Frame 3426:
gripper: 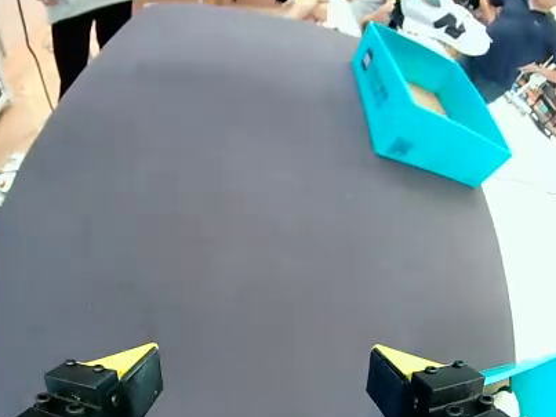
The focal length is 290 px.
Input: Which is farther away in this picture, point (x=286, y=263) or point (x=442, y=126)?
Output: Point (x=442, y=126).
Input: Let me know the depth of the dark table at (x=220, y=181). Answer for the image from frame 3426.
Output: 42.4 centimeters.
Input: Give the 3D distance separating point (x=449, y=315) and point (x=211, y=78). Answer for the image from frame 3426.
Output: 62.9 centimeters.
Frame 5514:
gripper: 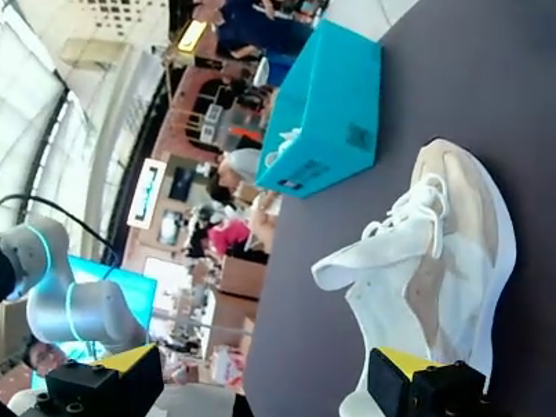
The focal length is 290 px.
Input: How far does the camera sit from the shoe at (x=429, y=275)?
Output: 17.7 centimeters.
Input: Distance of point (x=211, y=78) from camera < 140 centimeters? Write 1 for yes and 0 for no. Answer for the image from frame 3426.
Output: 1
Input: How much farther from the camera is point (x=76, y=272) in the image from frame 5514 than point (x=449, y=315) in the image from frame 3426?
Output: 91.5 centimeters.
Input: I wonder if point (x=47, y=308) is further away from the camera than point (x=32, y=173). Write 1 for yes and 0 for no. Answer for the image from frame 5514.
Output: 0
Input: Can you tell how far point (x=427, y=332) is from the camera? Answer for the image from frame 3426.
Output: 37.6 centimeters.
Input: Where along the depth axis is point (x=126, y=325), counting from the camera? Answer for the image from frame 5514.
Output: 39.5 centimeters.
